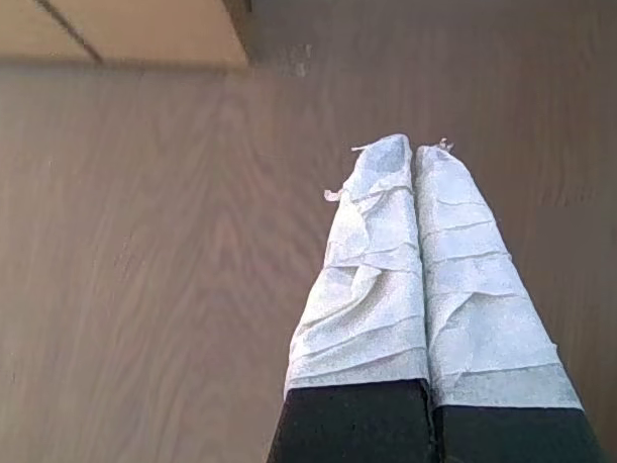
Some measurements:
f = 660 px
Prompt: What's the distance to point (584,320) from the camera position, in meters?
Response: 0.615 m

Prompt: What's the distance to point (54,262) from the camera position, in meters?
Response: 0.656 m

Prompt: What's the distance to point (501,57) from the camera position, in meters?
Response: 0.658 m

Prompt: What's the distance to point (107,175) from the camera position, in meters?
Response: 0.665 m

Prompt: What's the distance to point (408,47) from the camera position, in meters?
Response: 0.666 m

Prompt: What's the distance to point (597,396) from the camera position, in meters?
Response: 0.604 m

